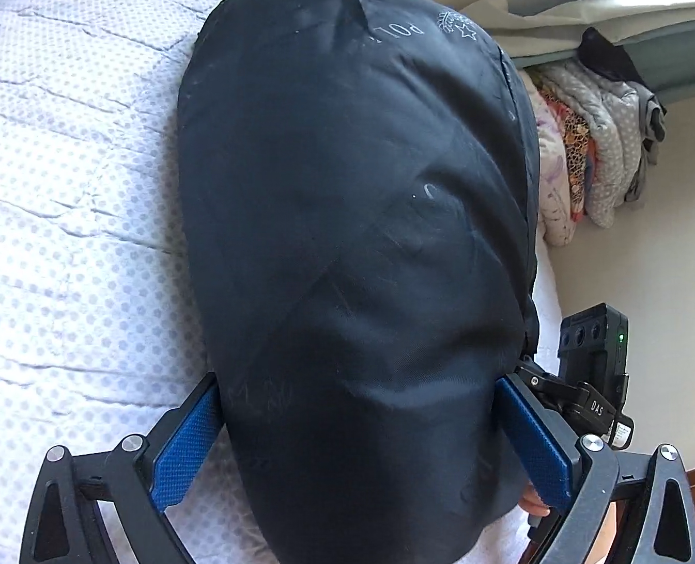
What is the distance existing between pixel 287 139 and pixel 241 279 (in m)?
0.045

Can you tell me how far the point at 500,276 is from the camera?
0.342 ft

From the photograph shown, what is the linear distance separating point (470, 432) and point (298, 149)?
108 millimetres

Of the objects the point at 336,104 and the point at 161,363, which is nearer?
the point at 336,104

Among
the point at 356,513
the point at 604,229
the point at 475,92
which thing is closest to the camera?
the point at 356,513

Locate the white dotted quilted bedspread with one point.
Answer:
[59, 225]

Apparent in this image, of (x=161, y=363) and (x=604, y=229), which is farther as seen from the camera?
(x=604, y=229)

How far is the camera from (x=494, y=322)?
0.102 meters

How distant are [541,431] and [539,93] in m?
0.845

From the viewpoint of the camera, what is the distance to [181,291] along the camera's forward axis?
13.1 centimetres

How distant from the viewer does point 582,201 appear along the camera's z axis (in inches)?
27.42

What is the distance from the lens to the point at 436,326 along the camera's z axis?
0.090m

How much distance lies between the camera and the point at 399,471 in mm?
79

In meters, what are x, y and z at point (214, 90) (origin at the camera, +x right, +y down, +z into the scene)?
(-0.055, -0.078, 0.104)

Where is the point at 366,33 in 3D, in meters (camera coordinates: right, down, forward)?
(0.006, -0.091, 0.090)

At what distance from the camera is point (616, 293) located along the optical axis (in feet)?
2.541

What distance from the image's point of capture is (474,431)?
0.097m

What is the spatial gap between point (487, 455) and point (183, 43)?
0.301 meters
